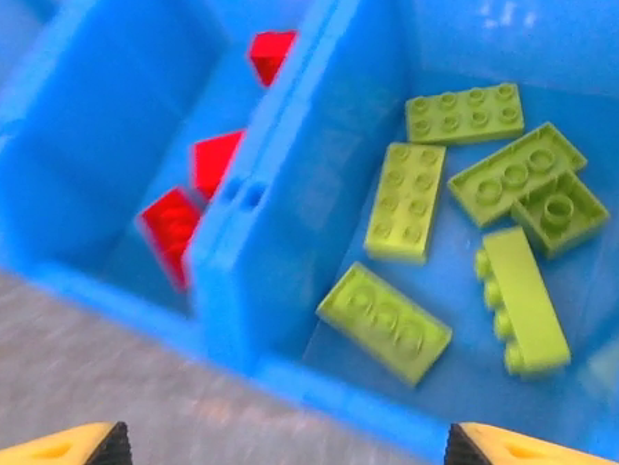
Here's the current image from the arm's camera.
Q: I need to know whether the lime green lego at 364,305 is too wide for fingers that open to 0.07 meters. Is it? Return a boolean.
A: false
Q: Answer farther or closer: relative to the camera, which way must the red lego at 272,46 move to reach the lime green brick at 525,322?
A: closer
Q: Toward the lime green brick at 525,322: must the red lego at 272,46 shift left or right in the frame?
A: right
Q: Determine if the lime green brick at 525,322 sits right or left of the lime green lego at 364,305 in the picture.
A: right
